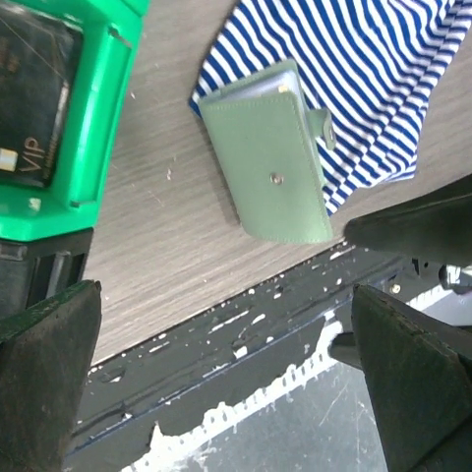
remaining gripper advance to the card holder near (x=265, y=130)? (Unit: mm) Roughly is fine. Leave out the unit.
136
Do I correct left or right to get aligned with the card holder near (x=265, y=130)?
right
